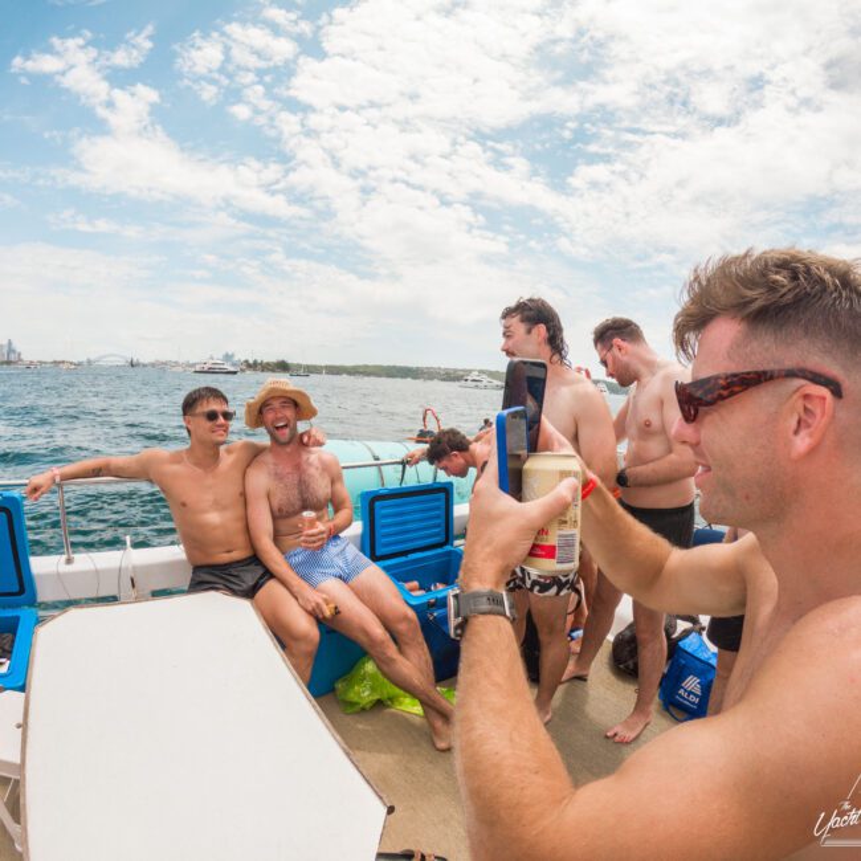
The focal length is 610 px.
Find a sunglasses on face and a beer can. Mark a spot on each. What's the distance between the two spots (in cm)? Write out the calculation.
Sunglasses on face: pixel (738, 386), depth ≈ 60.7 cm
Beer can: pixel (560, 527), depth ≈ 65.1 cm
Offset across the image ≈ 22.2 cm
Depth offset = 65.1 - 60.7 = 4.4 cm
Total distance = √(offset across the image² + depth offset²) = √(22.2² + 4.4²) = 22.6 cm
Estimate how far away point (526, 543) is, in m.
0.642
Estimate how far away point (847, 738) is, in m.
0.485
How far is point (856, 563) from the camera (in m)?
0.569
